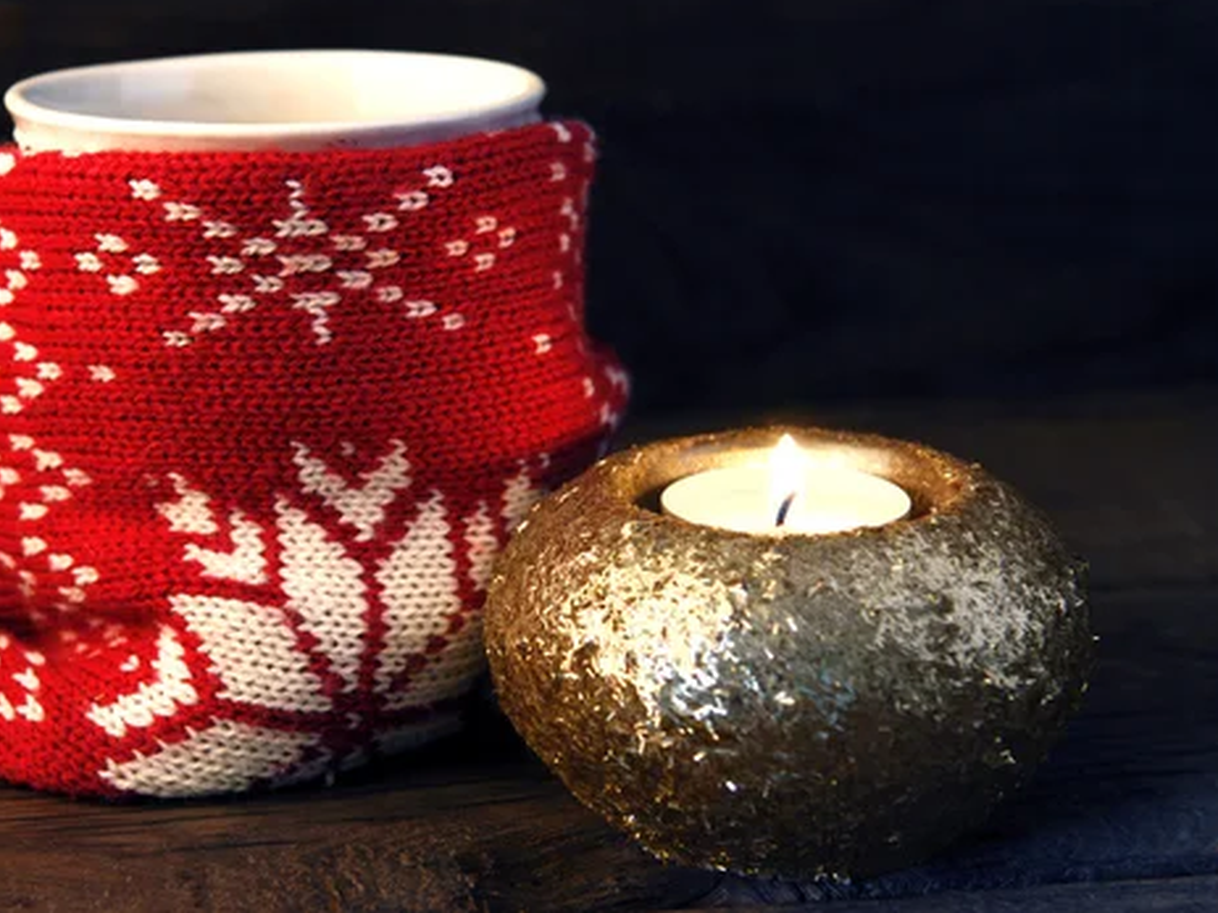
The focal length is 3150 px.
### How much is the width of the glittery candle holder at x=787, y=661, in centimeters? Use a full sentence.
The real width of the glittery candle holder at x=787, y=661 is roughly 8.6 centimetres.

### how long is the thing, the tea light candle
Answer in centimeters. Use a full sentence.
Taking its longest dimension, the tea light candle measures about 3.9 centimetres.

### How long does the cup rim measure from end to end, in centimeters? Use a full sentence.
Physically, the cup rim is about 8.7 centimetres in length.

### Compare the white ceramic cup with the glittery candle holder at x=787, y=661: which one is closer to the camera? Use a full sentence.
Out of the white ceramic cup and the glittery candle holder at x=787, y=661, closest to the camera is the glittery candle holder.

